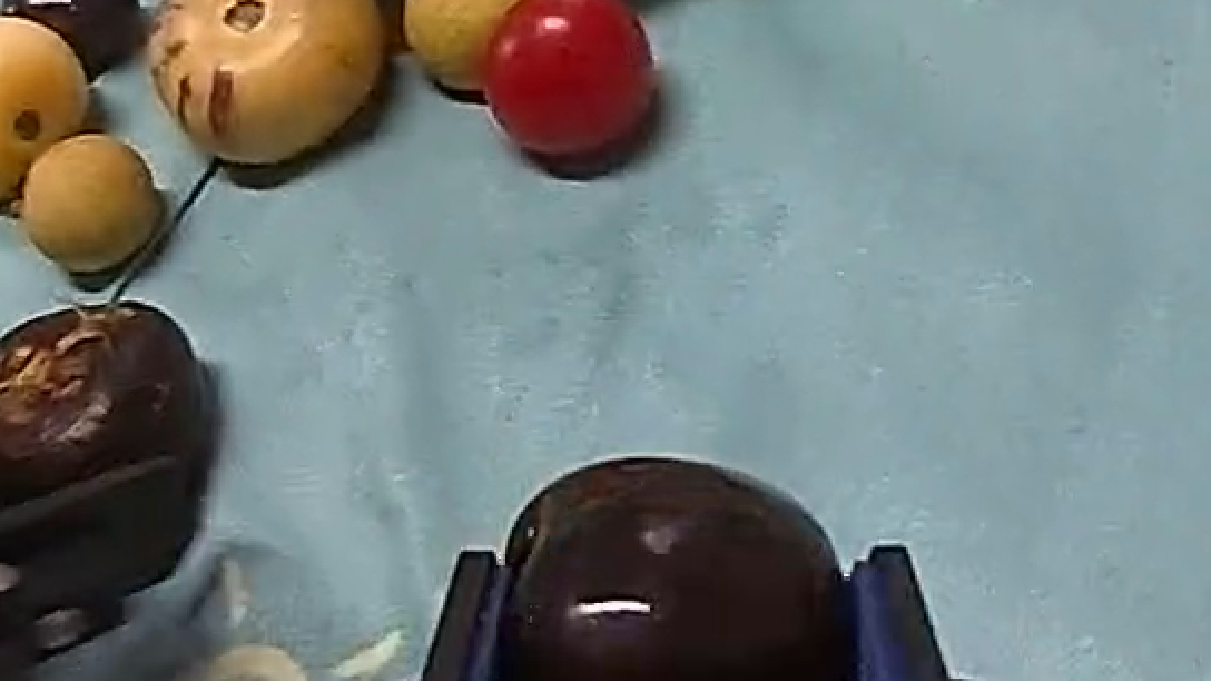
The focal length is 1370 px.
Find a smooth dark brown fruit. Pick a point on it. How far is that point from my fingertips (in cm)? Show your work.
Where the fingertips would meet: pixel (704, 623), depth ≈ 12.9 cm
Smooth dark brown fruit: pixel (673, 624), depth ≈ 10.7 cm
Forward = object depth - fingertip depth = 10.7 - 12.9 = -2.2 cm
Right of the fingertips ≈ -0.3 cm
Down from the fingertips ≈ -0.6 cm
Total distance = √(forward² + right² + down²) = √((-2.2)² + (-0.3)² + (-0.6)²) = 2.3 cm
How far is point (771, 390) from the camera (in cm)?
20.8
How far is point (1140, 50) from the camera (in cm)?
24.4
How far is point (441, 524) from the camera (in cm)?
19.9
